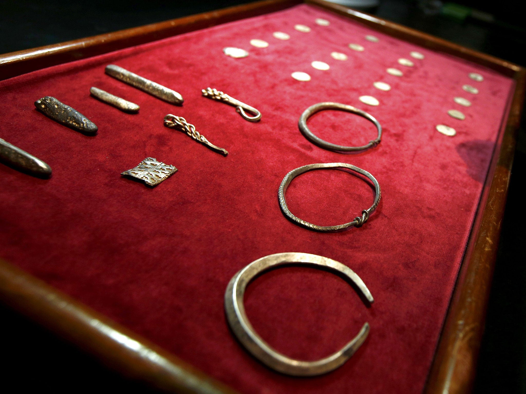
how big is the square silver fragment near (151, 171) lengthwise
[centimeters] Round it. 4 cm
